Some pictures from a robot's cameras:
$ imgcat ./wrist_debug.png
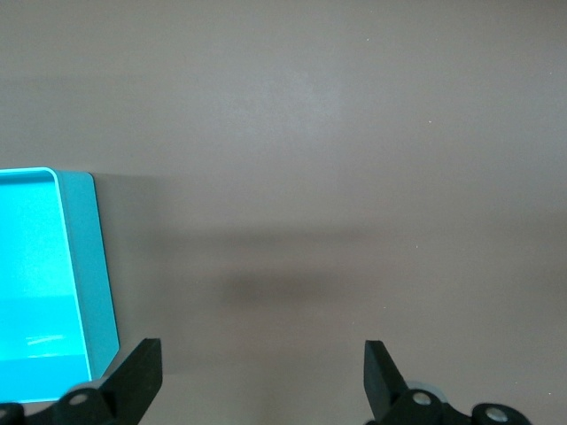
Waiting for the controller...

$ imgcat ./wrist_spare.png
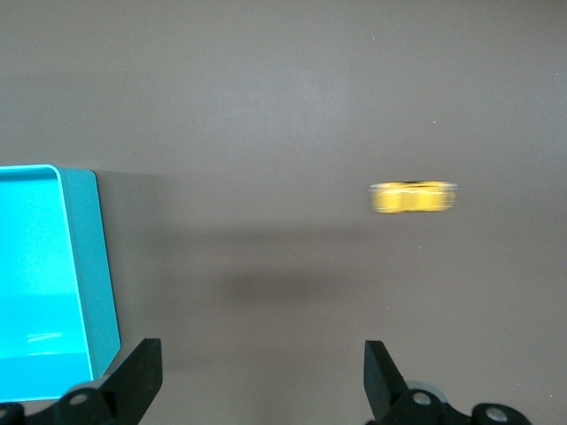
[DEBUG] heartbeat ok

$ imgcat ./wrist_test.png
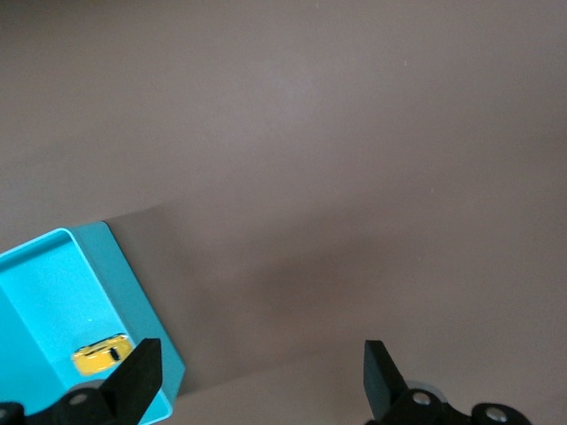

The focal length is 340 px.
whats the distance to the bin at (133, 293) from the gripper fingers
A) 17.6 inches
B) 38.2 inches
A

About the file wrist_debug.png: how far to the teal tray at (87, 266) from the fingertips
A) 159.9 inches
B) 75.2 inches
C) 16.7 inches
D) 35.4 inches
C

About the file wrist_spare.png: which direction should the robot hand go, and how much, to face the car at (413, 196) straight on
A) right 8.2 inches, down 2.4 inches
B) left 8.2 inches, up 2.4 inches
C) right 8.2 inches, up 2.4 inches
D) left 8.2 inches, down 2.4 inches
C

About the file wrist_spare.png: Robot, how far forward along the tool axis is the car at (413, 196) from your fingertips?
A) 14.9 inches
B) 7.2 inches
A

